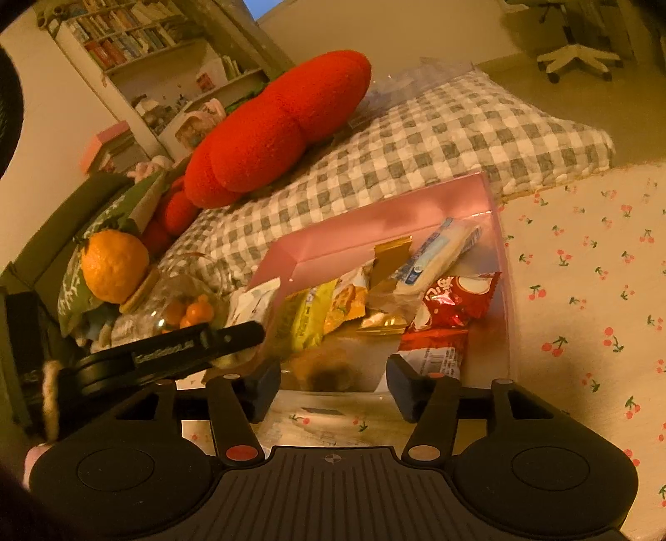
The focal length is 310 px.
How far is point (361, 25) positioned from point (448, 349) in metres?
2.171

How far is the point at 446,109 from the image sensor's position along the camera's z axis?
0.307m

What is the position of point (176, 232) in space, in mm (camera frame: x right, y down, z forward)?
(-391, -138, 696)

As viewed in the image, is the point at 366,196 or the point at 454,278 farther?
the point at 366,196

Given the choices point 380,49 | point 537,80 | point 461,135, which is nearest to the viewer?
point 461,135

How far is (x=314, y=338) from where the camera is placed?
26.7 cm

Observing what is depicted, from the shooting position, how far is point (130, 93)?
46.36 inches

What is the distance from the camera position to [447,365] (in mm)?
169

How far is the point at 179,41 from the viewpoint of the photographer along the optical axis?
1.373 metres

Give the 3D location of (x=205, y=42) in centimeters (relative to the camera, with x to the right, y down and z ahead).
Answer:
(-92.8, -176.4, 156.9)

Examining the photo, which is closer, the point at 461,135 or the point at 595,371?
the point at 595,371

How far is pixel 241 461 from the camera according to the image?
5.4 cm

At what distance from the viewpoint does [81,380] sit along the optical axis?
0.370 ft

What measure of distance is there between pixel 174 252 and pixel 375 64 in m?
1.891

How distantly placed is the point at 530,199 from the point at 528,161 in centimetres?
4.0

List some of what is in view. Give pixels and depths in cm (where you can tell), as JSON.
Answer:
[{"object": "red wrapper", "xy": [448, 312], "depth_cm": 19.8}, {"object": "pink box", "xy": [375, 217], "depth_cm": 31.6}, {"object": "blurred brown biscuit pack", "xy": [323, 366]}, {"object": "yellow packet", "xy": [304, 316], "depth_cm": 28.0}]

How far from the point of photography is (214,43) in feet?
5.173

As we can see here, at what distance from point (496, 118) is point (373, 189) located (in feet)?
0.527
